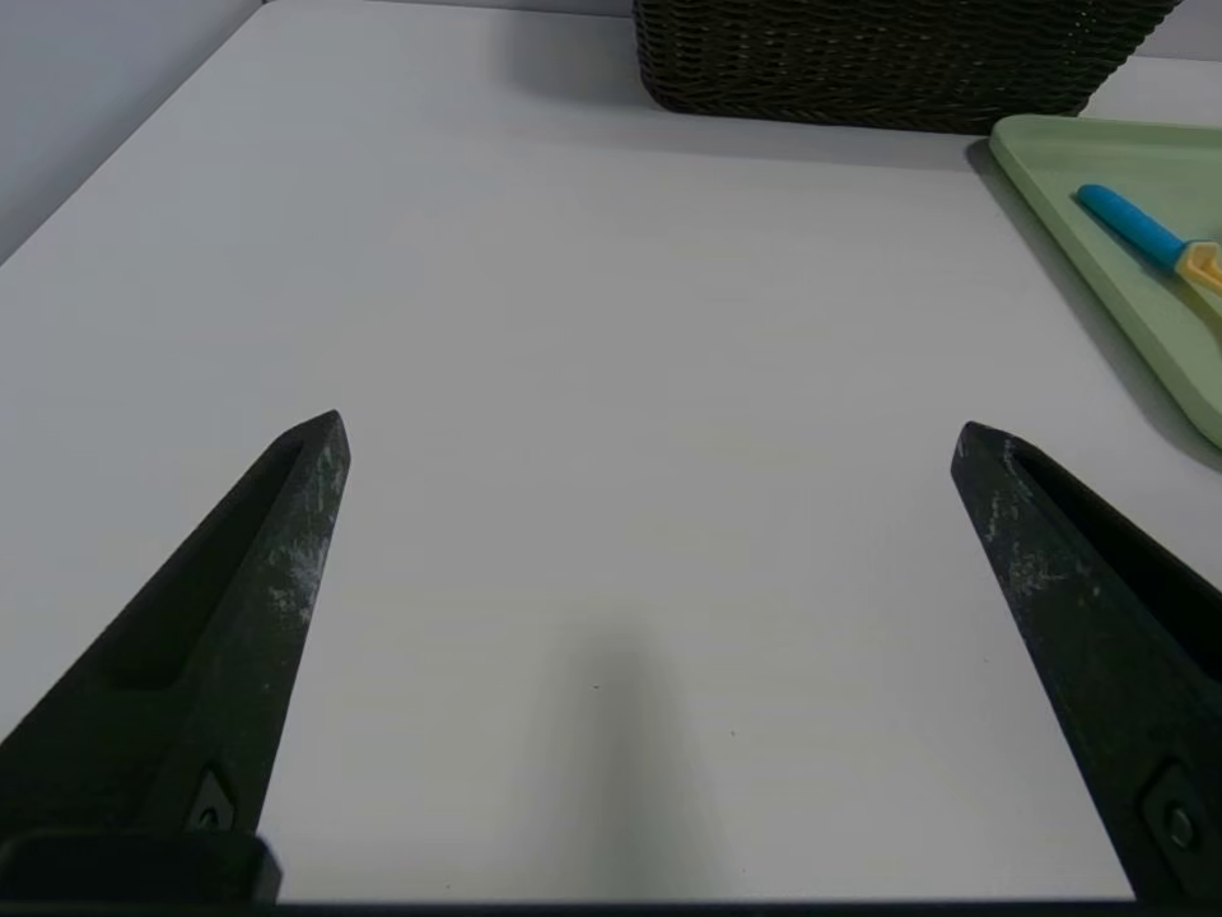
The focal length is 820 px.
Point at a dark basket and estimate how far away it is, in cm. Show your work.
Location: (918, 65)
Opposite edges: (640, 66), (1118, 66)
Apparent size = 1118 − 640 = 478 px
Actual size ≈ 23.8 cm
Depth = focal length × actual size / apparent size = 820 × 23.8 / 478 = 40.8 cm
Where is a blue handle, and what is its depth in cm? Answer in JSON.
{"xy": [1115, 212], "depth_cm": 36.5}
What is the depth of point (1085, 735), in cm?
9.2
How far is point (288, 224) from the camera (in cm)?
33.8
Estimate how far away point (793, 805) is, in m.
0.177
